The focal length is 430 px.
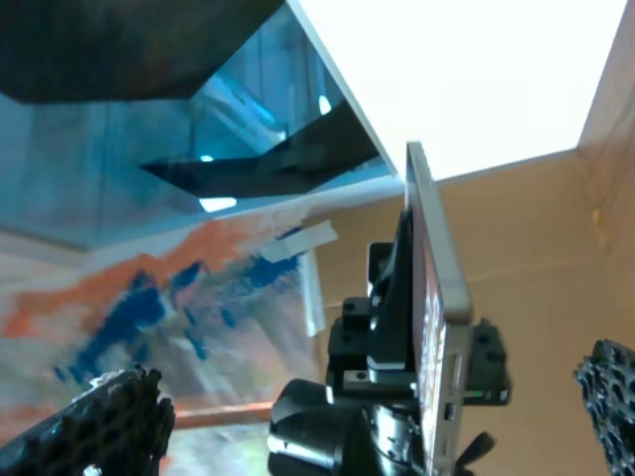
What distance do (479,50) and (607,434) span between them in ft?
1.822

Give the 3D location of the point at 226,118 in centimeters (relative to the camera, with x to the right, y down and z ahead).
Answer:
(-14.2, -19.0, 69.6)

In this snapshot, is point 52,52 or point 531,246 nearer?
point 52,52

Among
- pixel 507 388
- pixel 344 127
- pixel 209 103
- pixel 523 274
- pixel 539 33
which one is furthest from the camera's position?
pixel 523 274

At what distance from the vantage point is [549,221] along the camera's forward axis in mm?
797

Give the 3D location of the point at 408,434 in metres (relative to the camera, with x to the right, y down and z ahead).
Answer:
(0.052, 0.112, 0.240)

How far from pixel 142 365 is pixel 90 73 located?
67.8 cm

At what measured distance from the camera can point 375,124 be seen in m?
0.698

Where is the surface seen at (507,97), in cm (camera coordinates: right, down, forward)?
(29.3, -21.7, 63.7)

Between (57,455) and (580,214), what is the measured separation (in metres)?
0.895

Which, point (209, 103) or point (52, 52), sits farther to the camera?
point (209, 103)

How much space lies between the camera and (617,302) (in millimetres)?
720

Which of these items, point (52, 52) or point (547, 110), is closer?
point (52, 52)

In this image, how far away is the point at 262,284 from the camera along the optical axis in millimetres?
957

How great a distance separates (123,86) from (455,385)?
624mm

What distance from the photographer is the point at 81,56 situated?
55.7cm

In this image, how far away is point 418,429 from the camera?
23.7cm

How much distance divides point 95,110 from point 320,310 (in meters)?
0.527

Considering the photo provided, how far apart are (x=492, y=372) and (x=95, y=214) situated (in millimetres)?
1016

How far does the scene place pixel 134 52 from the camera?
0.554 meters

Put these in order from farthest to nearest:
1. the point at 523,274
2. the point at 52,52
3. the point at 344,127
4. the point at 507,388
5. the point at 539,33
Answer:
the point at 523,274 → the point at 344,127 → the point at 52,52 → the point at 539,33 → the point at 507,388

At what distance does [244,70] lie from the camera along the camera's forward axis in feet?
1.939

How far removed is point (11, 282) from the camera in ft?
4.022
